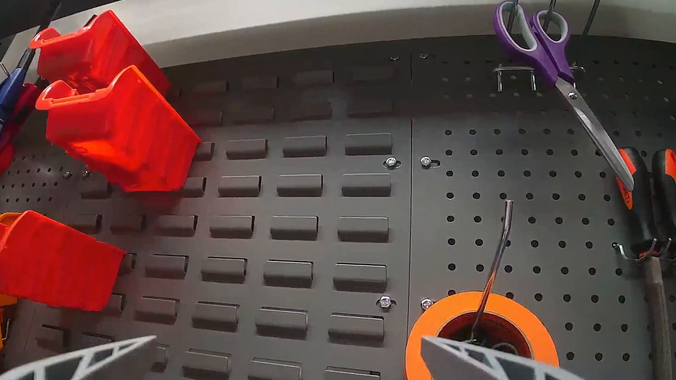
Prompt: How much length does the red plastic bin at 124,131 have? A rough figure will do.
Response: 170 millimeters

